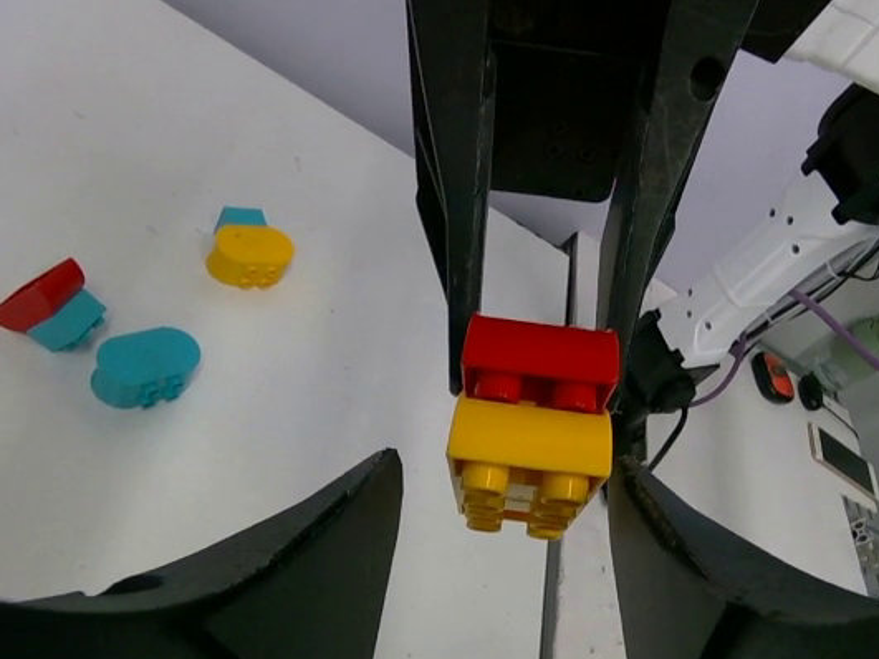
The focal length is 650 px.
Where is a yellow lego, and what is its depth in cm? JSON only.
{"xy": [527, 462], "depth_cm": 12.2}
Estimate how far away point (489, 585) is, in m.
0.523
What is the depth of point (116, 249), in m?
0.483
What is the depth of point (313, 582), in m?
0.090
